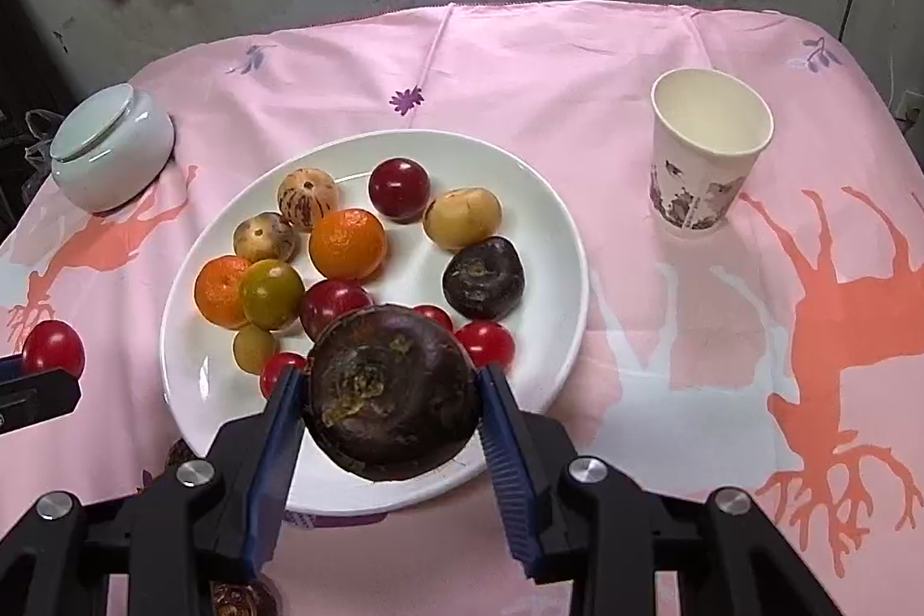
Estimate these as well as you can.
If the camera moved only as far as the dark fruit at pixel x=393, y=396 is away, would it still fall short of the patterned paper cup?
yes
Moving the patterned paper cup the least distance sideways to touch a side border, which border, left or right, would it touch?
right
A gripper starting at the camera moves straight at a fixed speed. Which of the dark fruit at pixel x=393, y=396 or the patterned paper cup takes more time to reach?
the patterned paper cup
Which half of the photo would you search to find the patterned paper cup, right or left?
right
